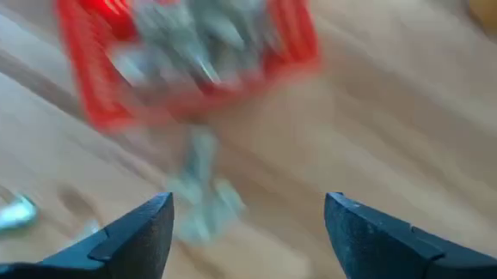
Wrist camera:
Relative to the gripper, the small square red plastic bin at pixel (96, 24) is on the left.
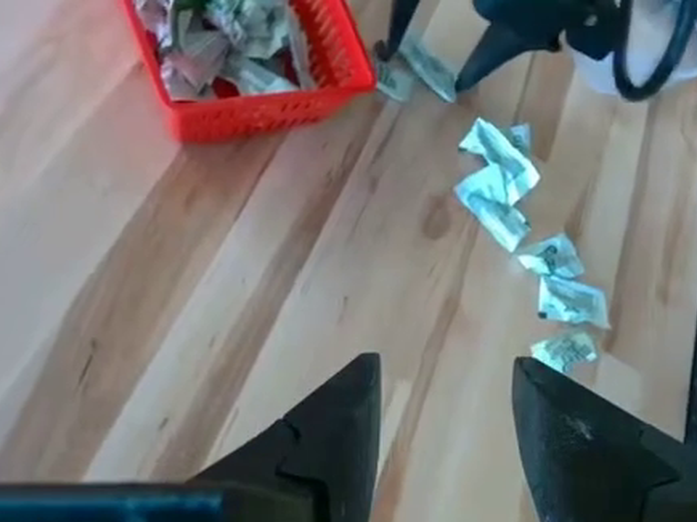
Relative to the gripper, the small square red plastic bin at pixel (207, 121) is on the left.
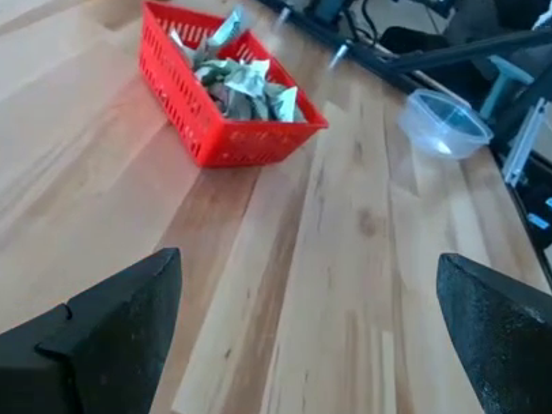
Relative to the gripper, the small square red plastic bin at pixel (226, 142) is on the left.
